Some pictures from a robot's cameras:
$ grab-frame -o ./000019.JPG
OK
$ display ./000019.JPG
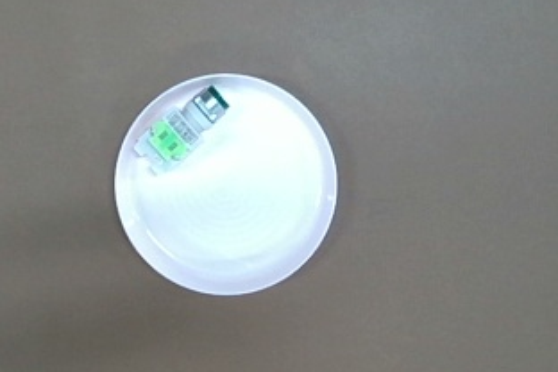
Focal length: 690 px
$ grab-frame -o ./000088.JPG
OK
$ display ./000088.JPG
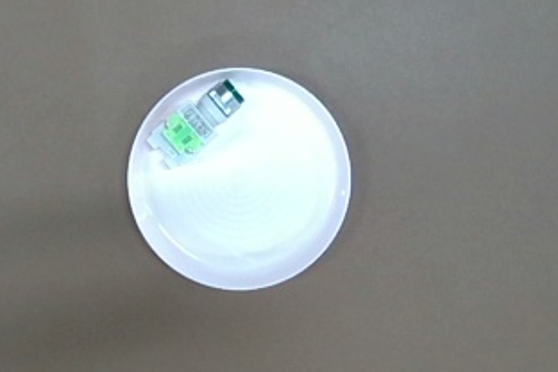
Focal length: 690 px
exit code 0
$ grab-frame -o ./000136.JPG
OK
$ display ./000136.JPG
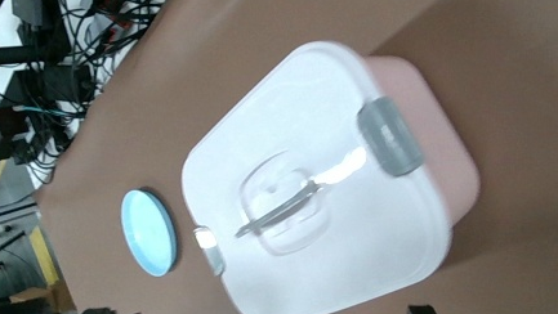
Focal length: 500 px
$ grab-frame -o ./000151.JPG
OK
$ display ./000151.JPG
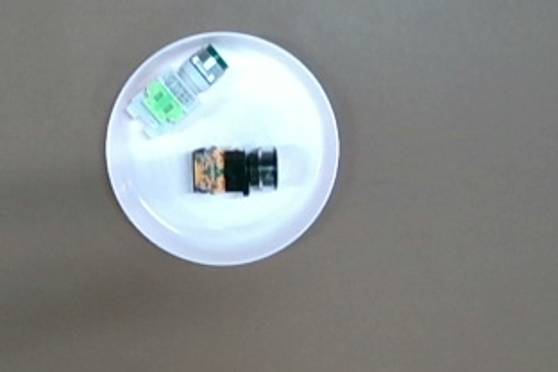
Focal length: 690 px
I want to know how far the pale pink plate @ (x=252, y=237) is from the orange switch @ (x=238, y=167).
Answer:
66 millimetres
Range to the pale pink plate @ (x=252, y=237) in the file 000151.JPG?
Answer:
569 millimetres
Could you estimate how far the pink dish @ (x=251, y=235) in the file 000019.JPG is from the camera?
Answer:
590 millimetres
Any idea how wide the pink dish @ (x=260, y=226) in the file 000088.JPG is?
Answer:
185 millimetres
